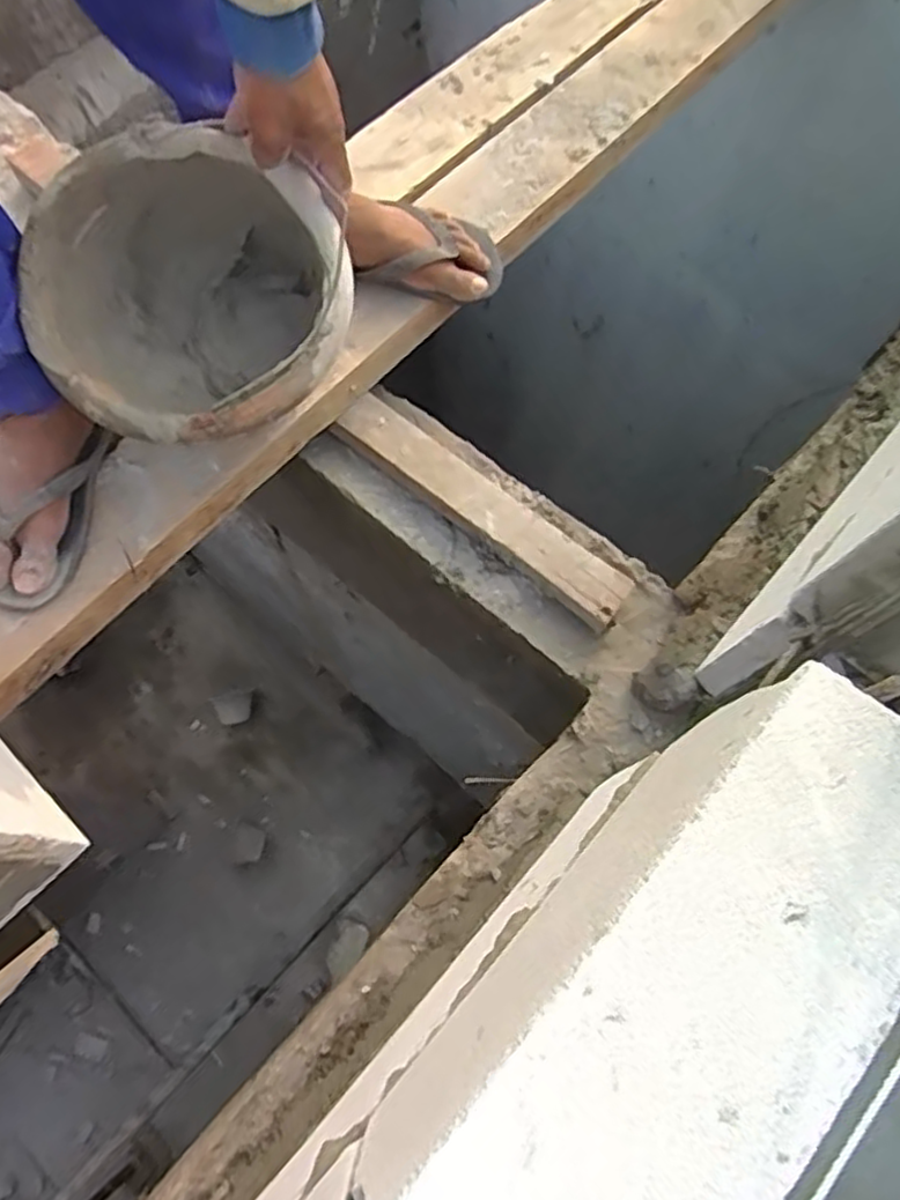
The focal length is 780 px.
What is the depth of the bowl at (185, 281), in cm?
66.0
